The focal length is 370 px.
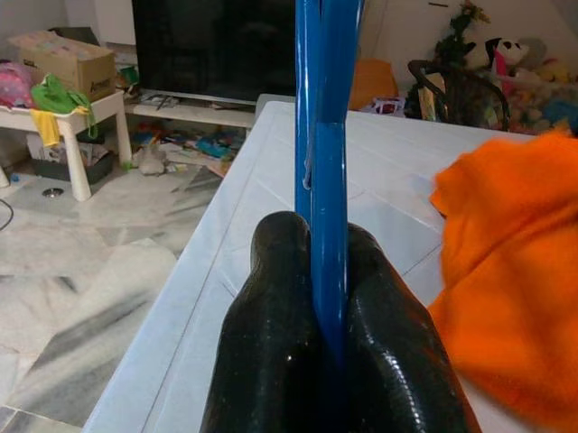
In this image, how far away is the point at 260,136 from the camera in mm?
573

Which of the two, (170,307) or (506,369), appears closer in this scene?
(506,369)

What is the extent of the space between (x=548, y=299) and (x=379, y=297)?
203mm

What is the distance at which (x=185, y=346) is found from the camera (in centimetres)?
22.2

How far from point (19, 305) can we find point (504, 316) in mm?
1346

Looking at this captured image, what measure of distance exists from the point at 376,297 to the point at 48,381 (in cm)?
115.8

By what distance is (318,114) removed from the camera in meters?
0.07

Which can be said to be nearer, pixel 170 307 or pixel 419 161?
pixel 170 307

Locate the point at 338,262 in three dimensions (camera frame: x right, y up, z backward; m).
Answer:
(0.008, -0.008, -0.066)

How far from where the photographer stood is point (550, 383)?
0.19 meters

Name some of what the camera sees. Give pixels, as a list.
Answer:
- blue hanger bar (327, 179)

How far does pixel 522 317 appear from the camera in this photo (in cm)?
22.1

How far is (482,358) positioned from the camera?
0.22 m

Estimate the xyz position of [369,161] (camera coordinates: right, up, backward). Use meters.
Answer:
(0.112, 0.079, -0.535)

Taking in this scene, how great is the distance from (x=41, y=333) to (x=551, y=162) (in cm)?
126.1

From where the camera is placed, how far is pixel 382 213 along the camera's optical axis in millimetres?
399

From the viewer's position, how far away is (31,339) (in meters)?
1.03

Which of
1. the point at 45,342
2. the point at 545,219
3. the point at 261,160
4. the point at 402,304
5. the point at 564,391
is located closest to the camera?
the point at 402,304
